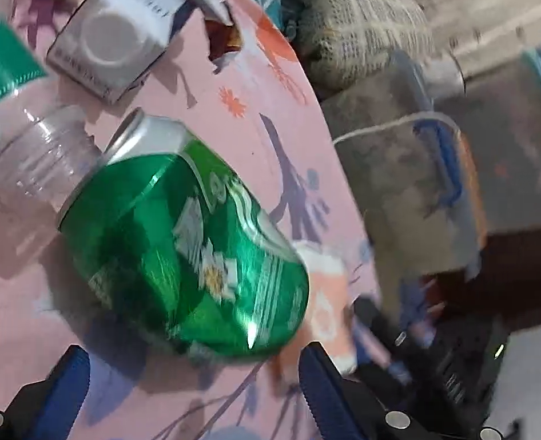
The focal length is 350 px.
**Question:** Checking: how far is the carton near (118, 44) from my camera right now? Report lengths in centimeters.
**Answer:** 12.7cm

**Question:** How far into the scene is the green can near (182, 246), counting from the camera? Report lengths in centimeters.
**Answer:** 10.7cm

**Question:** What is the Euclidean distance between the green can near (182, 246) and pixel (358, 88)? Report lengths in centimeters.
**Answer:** 68.1cm

